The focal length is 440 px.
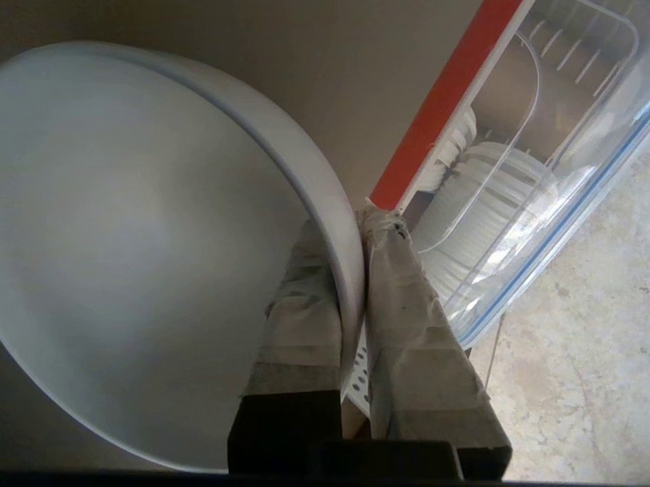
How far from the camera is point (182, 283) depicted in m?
0.172

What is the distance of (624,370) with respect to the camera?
590 mm

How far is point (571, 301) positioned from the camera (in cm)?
60.1

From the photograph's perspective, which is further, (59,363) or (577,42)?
(577,42)

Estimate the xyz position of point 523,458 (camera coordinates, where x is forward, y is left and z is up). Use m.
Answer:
(0.695, -0.317, -0.345)

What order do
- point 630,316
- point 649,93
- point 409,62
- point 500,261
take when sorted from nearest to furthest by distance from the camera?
point 409,62, point 649,93, point 500,261, point 630,316

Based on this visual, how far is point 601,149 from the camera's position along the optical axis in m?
0.283

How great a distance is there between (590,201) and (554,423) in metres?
0.492

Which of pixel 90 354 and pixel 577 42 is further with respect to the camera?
pixel 577 42

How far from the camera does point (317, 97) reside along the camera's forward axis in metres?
0.158

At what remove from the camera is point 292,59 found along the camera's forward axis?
0.521 ft

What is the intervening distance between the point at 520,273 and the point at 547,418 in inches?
17.74

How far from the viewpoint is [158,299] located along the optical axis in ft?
0.557

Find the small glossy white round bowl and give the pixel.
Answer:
(134,250)

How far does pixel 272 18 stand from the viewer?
0.158 m

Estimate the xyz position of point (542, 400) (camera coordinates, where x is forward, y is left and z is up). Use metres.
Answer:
(0.650, -0.324, -0.235)

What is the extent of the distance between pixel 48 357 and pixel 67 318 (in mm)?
15

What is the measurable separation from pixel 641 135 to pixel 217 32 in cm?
25.9
